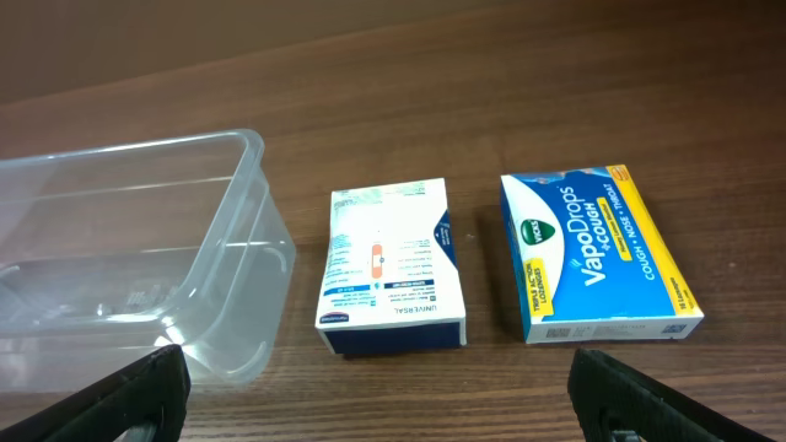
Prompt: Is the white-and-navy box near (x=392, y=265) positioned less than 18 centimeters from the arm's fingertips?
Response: yes

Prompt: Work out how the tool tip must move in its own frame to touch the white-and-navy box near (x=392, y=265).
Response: right by 0.1 centimeters, down by 4.7 centimeters, forward by 12.4 centimeters

